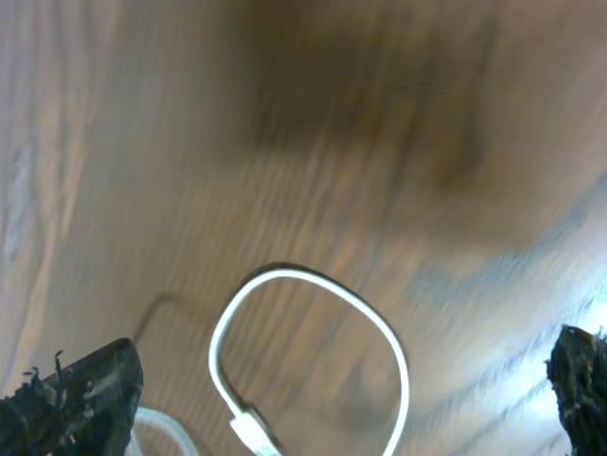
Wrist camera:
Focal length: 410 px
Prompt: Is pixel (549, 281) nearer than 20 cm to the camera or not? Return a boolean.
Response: true

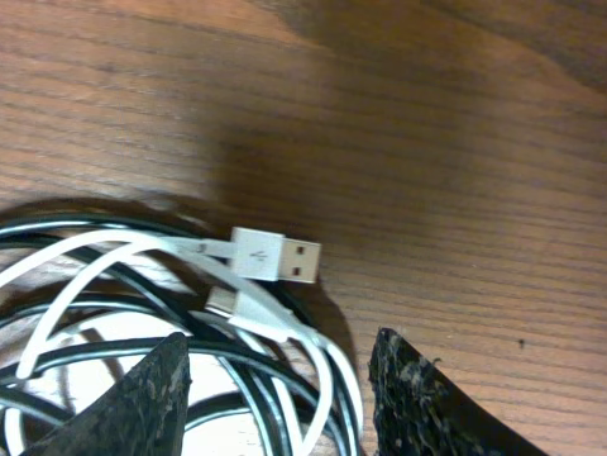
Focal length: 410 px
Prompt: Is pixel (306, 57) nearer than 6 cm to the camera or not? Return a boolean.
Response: false

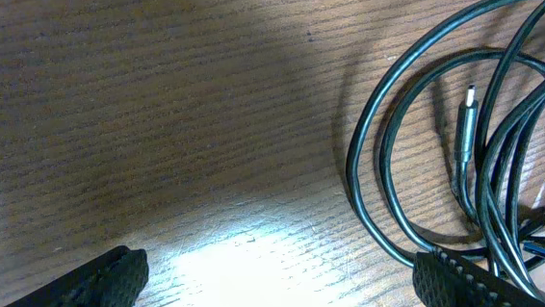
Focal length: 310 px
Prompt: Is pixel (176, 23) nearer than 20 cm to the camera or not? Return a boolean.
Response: true

